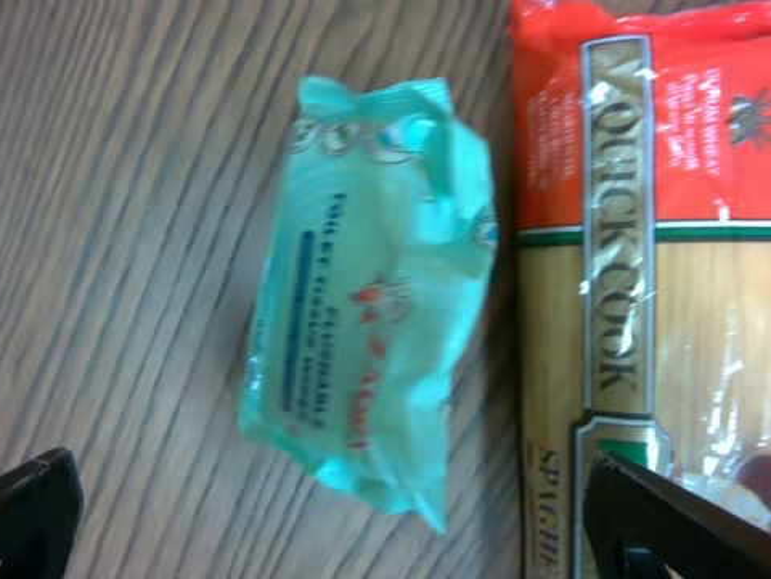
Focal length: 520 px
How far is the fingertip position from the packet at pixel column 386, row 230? 59 millimetres.
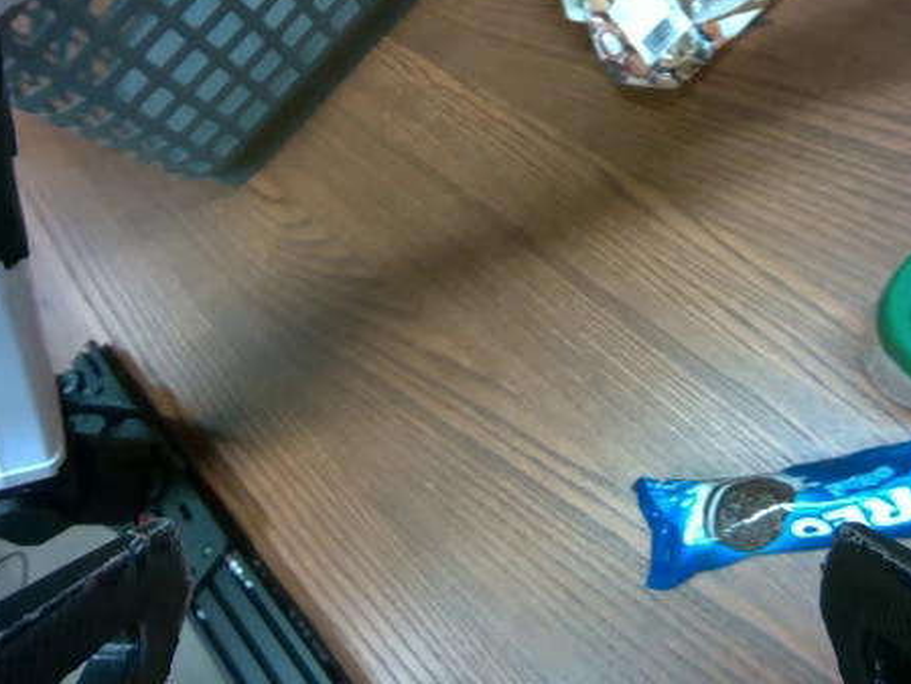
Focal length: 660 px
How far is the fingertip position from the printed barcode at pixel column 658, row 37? 419 millimetres.
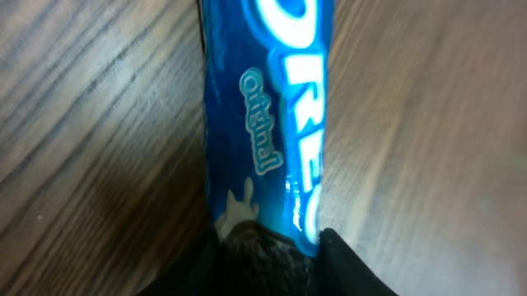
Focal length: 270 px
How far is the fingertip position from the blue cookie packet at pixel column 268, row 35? 69 millimetres.
